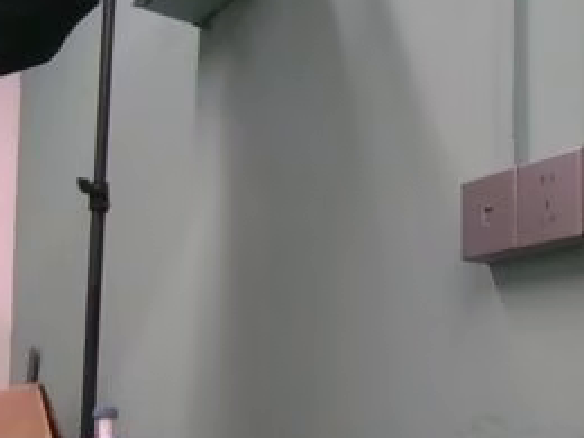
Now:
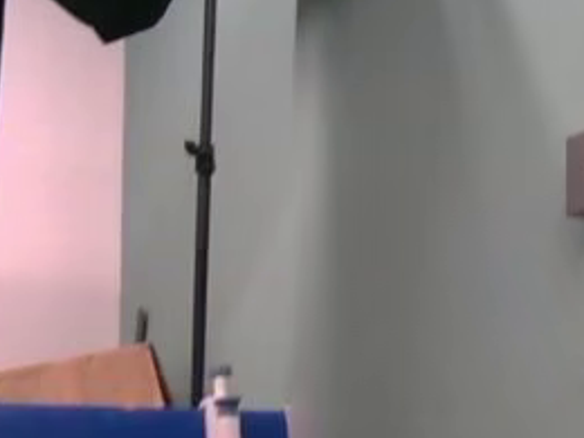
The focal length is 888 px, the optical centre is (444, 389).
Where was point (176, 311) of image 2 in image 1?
[67, 350]
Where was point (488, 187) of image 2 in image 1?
[386, 231]
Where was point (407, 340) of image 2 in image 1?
[306, 382]
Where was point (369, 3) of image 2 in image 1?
[270, 47]
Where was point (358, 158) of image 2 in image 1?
[258, 199]
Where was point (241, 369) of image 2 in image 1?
[130, 410]
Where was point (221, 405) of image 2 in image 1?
out of view
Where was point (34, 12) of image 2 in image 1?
out of view
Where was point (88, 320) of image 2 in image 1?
out of view
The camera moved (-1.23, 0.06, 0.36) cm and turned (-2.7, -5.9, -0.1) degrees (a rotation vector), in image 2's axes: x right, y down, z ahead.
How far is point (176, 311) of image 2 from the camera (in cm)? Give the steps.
In image 1: (67, 350)
Lens distortion: small
Without the rotation = (67, 350) rotated by (2.7, 5.9, 0.1) degrees = (170, 310)
Parallax in x = 170 - 176 = -6 px, too small to triangulate
Depth by eye ~ 219.4 cm
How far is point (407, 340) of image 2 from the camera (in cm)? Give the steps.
In image 1: (306, 382)
Lens distortion: small
Without the rotation = (306, 382) rotated by (2.7, 5.9, 0.1) degrees = (398, 340)
Parallax in x = 398 - 407 = -9 px, too small to triangulate
Depth by eye ~ 128.8 cm
